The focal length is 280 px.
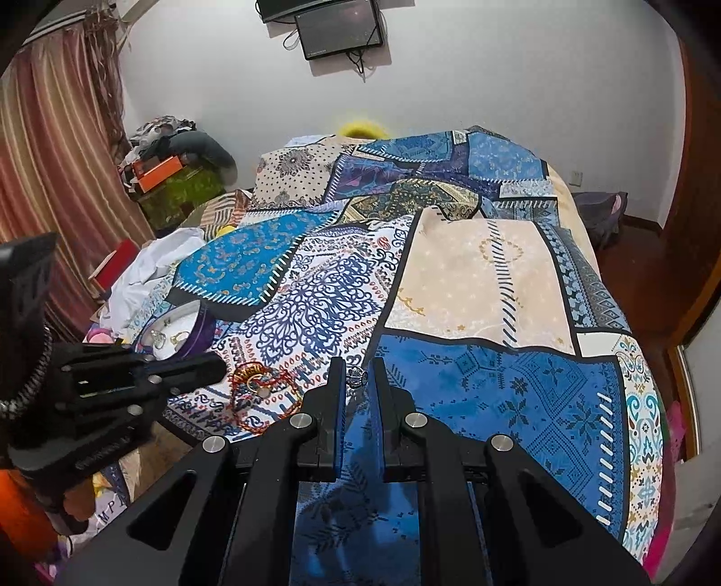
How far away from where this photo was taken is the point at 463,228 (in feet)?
1.06

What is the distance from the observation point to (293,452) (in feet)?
0.22

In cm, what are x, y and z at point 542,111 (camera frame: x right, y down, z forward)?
(97.5, -95.5, 92.2)

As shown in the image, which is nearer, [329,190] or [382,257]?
[382,257]

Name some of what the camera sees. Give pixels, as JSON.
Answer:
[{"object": "silver ring", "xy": [358, 375]}]

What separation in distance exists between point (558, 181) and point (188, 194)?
1798 millimetres

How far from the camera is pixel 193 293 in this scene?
0.36 m

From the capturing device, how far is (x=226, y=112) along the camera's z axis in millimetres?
1325

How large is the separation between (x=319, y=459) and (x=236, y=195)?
1.21m

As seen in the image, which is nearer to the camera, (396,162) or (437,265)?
(437,265)

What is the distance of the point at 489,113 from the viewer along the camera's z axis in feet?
3.45

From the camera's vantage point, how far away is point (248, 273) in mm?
367

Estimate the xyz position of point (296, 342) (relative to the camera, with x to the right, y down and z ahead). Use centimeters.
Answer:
(-4.3, 3.5, 21.6)

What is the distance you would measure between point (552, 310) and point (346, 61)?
1472mm

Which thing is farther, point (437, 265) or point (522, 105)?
point (522, 105)

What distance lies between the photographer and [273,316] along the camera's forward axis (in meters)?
0.24

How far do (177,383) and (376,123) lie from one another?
151.7cm

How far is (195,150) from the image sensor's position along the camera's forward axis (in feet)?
4.37
